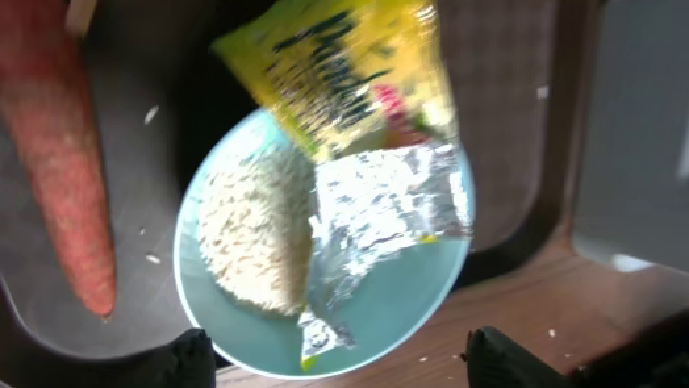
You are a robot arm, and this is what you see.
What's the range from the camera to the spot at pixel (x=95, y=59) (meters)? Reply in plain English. The distance between the lens and the spot at pixel (x=95, y=59) is 0.152 m.
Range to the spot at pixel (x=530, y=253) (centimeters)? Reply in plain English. Measured from the camera, the spot at pixel (x=530, y=253) is 25.6 cm away.
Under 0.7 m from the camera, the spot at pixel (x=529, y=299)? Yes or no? Yes.
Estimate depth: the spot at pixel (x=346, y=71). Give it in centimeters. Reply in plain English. The spot at pixel (x=346, y=71) is at a depth of 13.4 cm.
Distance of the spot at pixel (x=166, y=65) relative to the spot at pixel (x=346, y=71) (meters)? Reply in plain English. Straight-line distance, the spot at pixel (x=346, y=71) to the spot at pixel (x=166, y=65): 0.075 m.
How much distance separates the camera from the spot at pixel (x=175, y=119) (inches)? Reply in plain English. From the lens, the spot at pixel (x=175, y=119) is about 6.6 in away.
